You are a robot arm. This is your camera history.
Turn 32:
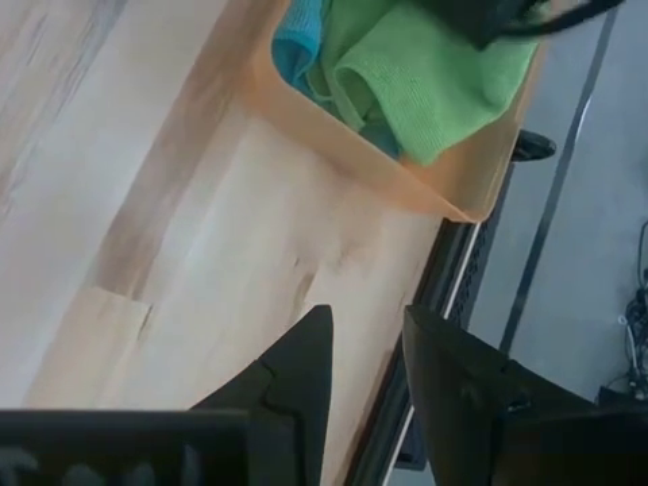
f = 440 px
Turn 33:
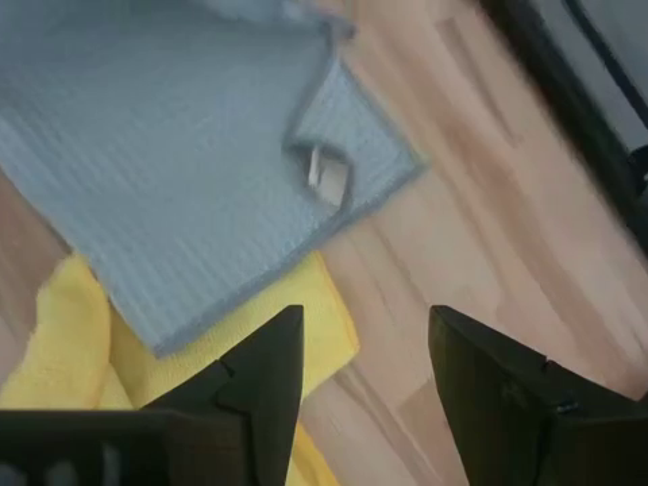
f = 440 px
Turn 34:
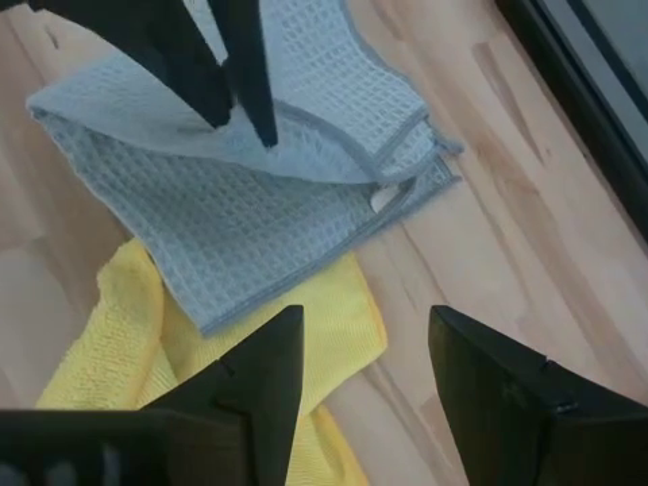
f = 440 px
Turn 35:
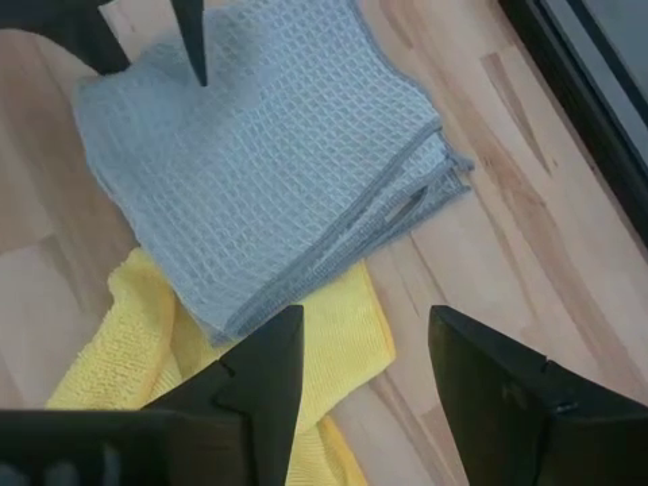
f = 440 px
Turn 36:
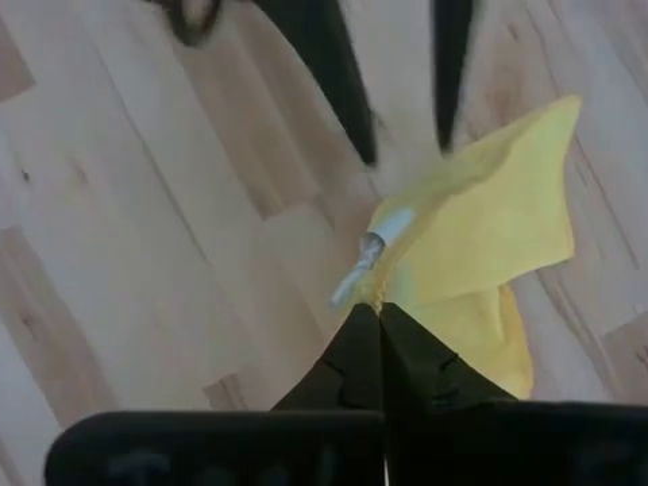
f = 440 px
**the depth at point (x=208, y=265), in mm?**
Roughly 291 mm.

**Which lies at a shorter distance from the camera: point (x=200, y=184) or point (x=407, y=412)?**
Point (x=407, y=412).

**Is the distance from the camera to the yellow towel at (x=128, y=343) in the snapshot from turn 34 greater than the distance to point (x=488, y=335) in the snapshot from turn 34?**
Yes.

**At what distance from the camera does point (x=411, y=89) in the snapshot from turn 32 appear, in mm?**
Roughly 269 mm.

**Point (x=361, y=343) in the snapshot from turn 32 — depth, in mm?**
Roughly 331 mm.

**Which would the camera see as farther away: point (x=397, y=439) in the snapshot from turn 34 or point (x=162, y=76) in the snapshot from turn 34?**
Point (x=397, y=439) in the snapshot from turn 34.

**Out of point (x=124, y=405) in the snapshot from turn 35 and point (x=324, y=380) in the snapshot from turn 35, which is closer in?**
Point (x=124, y=405) in the snapshot from turn 35.

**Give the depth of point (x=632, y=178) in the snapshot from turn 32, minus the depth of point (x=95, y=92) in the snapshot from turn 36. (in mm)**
2000 mm.

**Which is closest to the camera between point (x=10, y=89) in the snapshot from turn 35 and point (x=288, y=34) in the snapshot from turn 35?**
Point (x=10, y=89) in the snapshot from turn 35.

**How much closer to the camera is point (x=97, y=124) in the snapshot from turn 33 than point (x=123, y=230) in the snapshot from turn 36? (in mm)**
53 mm.

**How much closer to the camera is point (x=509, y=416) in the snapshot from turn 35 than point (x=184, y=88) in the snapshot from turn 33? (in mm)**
183 mm.

